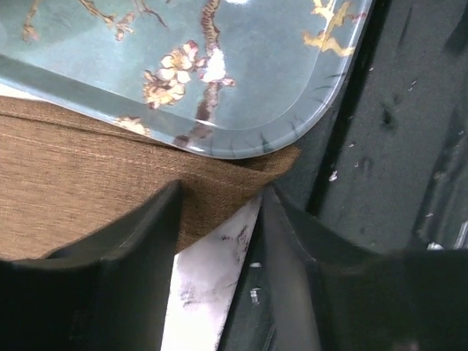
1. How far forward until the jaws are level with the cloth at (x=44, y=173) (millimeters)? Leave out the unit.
12
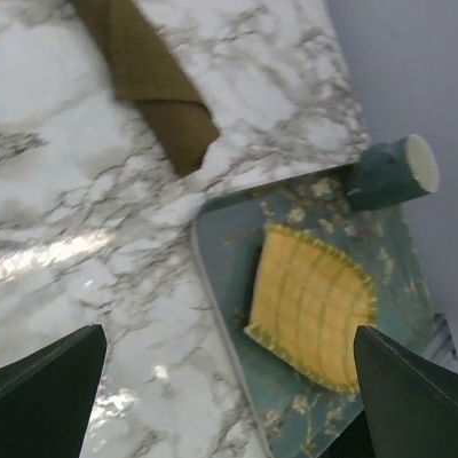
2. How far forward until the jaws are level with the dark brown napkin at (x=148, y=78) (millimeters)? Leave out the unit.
314
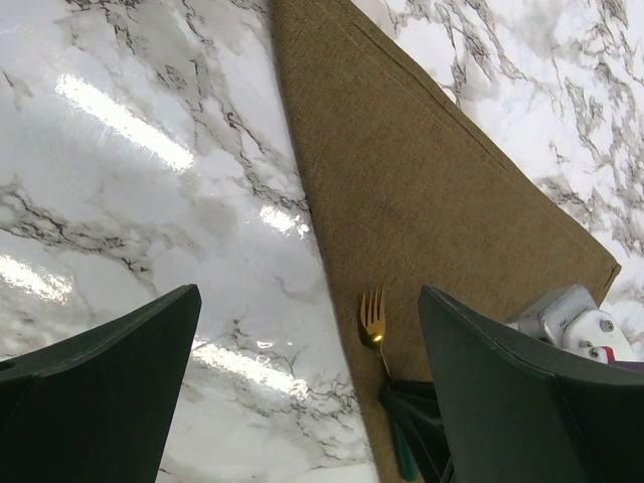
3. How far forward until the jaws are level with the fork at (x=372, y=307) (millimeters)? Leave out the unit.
74
